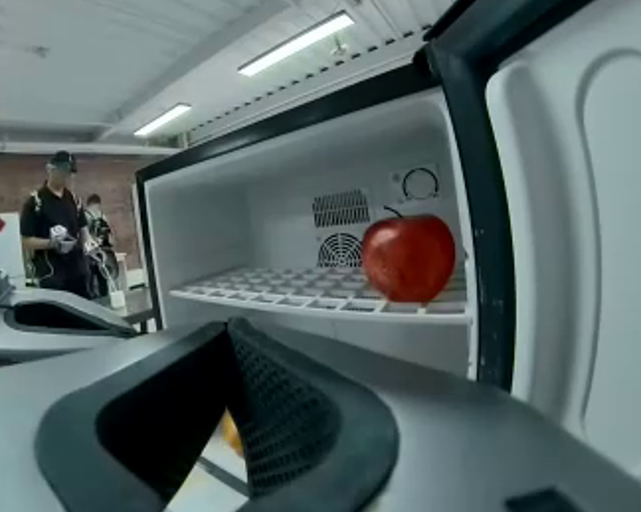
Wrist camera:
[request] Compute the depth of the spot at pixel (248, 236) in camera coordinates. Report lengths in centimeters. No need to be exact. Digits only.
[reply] 53
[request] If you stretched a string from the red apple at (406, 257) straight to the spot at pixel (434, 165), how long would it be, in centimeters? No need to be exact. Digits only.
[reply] 19
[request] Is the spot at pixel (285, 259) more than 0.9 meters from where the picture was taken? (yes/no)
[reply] No.
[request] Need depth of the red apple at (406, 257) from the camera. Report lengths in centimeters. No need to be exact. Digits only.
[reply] 24
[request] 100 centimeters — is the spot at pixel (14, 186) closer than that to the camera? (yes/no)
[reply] No.
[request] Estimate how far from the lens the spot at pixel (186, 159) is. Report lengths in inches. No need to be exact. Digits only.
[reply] 12
